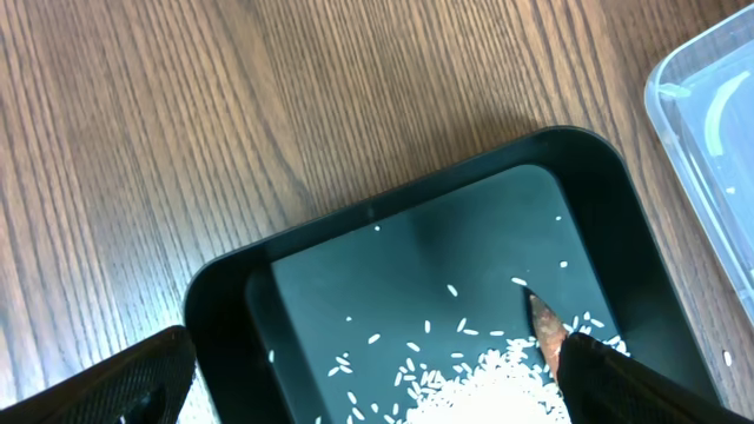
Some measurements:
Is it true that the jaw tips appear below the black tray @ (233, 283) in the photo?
yes
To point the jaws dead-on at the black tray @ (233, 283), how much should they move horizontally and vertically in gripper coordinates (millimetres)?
left 70 millimetres, down 41 millimetres
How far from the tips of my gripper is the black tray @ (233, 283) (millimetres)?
approx. 115 millimetres
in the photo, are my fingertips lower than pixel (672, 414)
no
